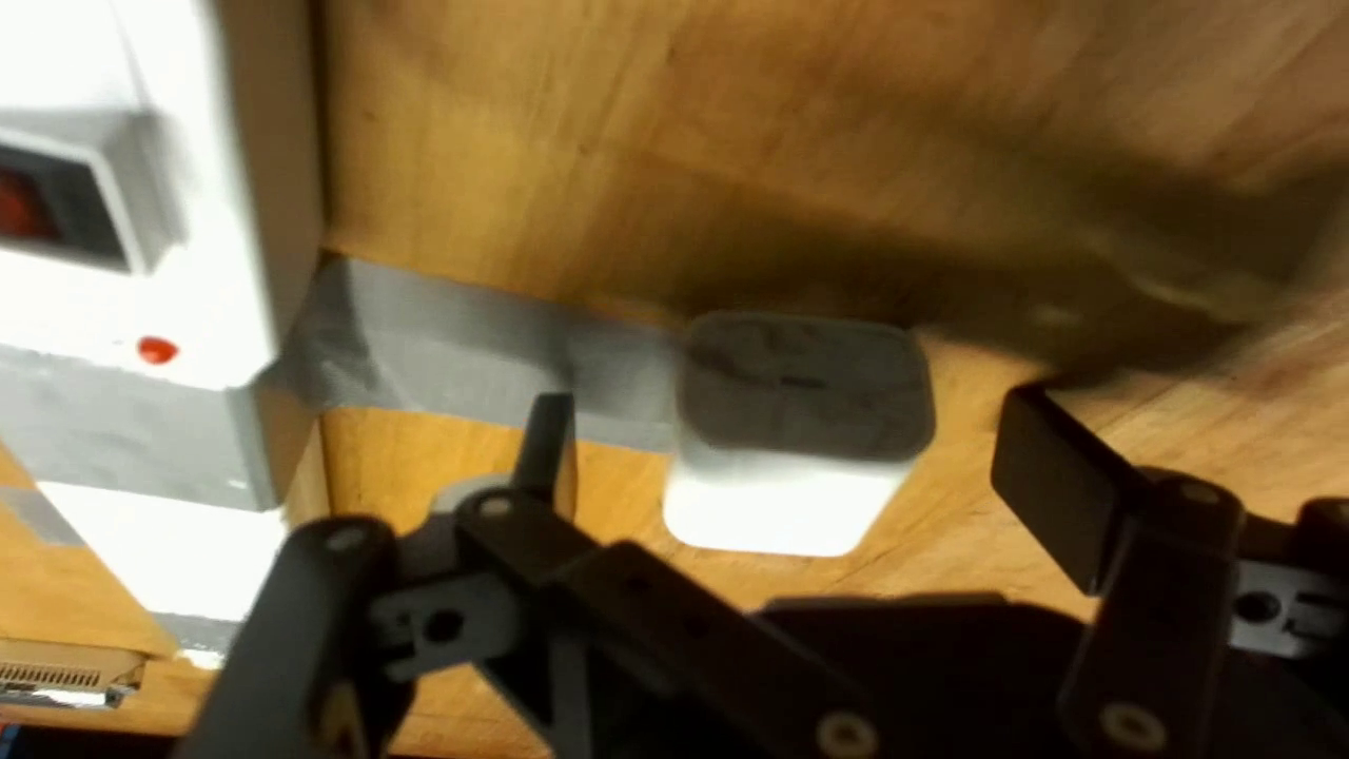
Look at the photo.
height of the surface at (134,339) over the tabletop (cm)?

Approximately 3.0 cm.

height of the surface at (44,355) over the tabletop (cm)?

Approximately 2.9 cm.

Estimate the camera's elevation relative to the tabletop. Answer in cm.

Approximately 8.9 cm.

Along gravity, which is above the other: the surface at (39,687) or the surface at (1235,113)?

The surface at (39,687).

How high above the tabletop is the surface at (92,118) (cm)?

Approximately 3.1 cm.

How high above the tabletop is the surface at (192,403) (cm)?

Approximately 2.9 cm.

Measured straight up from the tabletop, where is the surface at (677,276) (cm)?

Approximately 0.0 cm.

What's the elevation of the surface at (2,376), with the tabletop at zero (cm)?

Approximately 2.8 cm.

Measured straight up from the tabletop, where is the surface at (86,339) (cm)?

Approximately 3.0 cm.

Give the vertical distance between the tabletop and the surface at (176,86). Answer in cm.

Approximately 2.6 cm.

